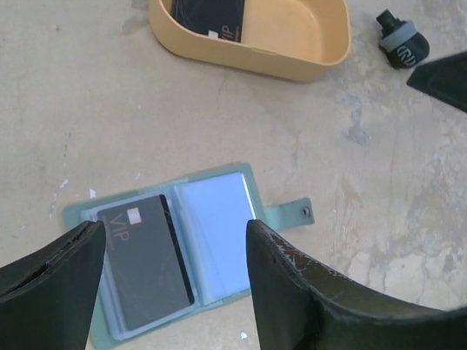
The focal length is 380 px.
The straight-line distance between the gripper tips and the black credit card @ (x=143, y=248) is 12.9 cm.
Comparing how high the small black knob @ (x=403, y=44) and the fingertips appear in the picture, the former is higher.
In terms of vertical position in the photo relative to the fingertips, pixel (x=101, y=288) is further down.
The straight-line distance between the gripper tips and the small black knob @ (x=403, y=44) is 37.6 cm.
